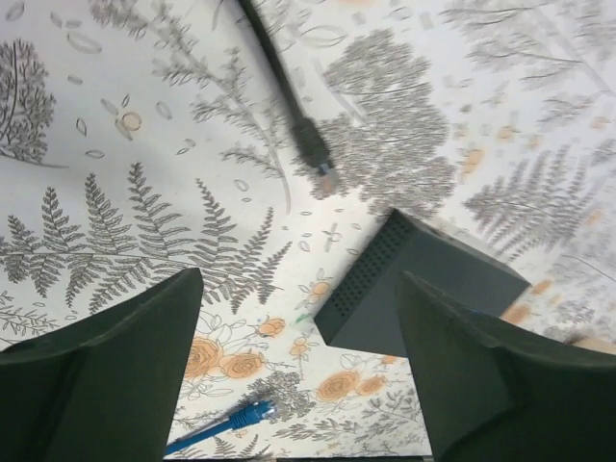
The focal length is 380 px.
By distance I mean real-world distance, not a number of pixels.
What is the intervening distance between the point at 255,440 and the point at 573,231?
1.126 feet

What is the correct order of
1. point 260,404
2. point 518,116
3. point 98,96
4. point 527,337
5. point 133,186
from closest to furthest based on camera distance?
point 527,337
point 98,96
point 133,186
point 518,116
point 260,404

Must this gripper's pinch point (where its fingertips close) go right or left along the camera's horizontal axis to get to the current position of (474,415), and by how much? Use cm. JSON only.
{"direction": "right", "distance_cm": 4.0}

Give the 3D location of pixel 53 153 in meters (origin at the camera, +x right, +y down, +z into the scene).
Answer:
(-0.102, -0.034, 0.155)

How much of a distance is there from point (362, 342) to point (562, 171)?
0.20 meters

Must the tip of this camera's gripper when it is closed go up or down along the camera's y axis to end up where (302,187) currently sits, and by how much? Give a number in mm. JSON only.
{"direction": "up", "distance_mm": 44}

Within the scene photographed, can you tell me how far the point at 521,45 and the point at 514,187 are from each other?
102 millimetres

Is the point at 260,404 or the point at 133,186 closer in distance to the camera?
the point at 133,186

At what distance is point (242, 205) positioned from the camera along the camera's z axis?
0.657 feet

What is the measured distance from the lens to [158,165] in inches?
6.82

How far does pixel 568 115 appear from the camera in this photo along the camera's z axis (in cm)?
25.3

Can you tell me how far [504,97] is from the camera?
22.5 cm

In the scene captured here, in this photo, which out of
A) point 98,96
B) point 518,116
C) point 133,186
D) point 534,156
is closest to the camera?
point 98,96

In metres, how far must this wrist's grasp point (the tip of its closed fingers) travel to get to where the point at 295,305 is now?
0.11

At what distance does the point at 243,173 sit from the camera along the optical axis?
0.19m

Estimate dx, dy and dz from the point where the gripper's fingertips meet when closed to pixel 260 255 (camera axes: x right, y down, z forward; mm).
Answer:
(-22, -6, 74)

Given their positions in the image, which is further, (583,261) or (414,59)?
(583,261)

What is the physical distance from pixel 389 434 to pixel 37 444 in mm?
448

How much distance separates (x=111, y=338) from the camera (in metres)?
0.08

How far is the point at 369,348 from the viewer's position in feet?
0.90

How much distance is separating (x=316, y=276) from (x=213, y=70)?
0.14 metres

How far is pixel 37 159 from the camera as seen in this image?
0.505 ft

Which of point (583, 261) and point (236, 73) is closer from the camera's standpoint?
point (236, 73)

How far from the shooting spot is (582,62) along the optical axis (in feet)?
0.76

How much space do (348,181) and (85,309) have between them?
6.32 inches

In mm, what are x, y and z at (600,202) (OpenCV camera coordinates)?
(263, -28, 327)

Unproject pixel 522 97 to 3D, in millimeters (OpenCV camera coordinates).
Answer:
(136, -84, 229)
